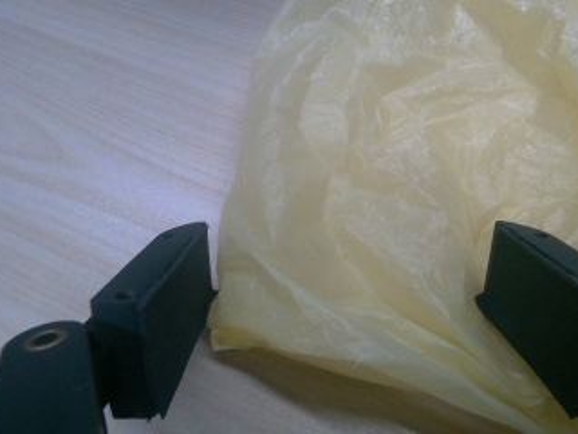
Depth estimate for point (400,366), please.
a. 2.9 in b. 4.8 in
a
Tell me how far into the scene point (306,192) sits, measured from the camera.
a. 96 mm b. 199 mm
a
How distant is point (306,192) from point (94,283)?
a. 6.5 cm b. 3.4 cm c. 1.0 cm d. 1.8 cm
a
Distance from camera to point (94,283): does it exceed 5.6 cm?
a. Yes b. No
a
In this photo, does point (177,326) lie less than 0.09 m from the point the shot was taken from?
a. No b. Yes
b
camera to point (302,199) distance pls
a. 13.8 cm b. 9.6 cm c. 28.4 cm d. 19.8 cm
b
